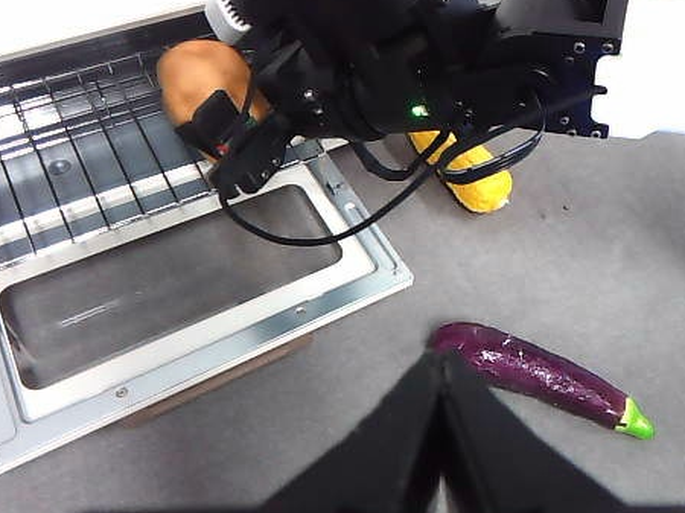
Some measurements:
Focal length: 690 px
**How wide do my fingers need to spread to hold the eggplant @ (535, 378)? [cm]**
around 3.5 centimeters

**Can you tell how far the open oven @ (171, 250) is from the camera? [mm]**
around 547 millimeters

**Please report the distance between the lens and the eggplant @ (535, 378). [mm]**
around 489 millimeters

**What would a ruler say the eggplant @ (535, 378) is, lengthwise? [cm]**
around 17.0 centimeters

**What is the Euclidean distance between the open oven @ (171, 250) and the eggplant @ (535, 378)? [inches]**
around 11.8 inches

